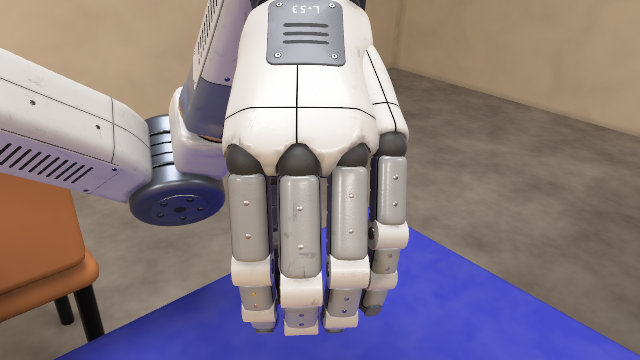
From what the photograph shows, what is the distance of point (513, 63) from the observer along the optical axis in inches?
139.37

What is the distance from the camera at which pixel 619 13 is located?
293.3 centimetres

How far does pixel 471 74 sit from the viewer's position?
383.2cm

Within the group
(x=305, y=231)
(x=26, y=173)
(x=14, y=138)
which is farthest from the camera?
(x=26, y=173)

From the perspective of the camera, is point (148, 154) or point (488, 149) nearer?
point (148, 154)

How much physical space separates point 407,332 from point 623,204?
2252mm

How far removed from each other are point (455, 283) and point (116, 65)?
2625mm

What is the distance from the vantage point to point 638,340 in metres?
1.459

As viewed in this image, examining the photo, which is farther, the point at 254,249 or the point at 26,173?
the point at 26,173

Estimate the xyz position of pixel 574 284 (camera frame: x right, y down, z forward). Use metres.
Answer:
(0.956, 0.393, 1.688)

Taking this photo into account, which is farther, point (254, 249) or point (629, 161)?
point (629, 161)

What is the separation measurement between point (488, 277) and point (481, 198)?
175.9 cm

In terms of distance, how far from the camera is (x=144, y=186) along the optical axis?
42.7 cm

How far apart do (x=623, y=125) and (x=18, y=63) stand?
362.4cm

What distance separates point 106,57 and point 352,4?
9.035ft

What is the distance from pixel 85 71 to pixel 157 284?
156.5 centimetres

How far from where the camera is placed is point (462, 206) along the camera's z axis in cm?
215.2

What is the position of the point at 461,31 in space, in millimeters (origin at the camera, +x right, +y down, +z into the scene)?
(1192, -1251, 3785)

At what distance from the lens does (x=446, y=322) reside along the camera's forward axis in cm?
49.8

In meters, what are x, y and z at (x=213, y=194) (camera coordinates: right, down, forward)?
(-0.108, 0.015, 0.455)

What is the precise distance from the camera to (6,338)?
135.9 centimetres

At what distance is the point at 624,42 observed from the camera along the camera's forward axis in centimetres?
295.9

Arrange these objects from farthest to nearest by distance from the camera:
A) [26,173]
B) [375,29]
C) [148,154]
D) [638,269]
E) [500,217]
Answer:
[375,29], [500,217], [638,269], [148,154], [26,173]
